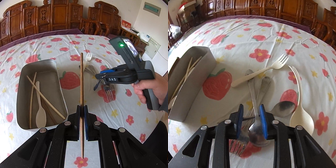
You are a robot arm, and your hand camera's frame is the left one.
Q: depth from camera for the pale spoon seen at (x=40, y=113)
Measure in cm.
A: Approximately 17.3cm.
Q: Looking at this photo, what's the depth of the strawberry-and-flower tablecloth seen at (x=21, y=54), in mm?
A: The strawberry-and-flower tablecloth seen at (x=21, y=54) sits about 329mm away.
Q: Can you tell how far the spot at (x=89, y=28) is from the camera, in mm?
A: 799mm from the camera.
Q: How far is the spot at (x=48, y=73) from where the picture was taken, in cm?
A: Somewhere near 26.8cm.
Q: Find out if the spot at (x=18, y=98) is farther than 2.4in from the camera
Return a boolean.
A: True
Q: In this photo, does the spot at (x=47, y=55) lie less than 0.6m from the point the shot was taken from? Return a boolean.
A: True
